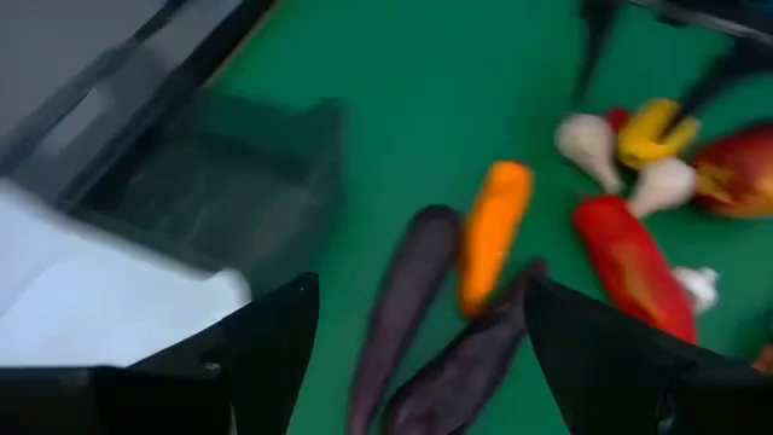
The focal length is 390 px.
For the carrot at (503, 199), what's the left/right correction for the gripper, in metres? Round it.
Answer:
0.07 metres right.
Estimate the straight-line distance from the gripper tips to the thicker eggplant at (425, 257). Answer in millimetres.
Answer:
Approx. 146 millimetres.
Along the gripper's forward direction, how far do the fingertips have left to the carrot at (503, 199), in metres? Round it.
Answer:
Approx. 0.17 metres.
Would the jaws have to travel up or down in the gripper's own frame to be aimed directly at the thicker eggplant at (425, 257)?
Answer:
Down.
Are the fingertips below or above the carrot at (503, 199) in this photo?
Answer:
Below.
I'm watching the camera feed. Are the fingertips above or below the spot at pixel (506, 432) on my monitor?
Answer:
Above.
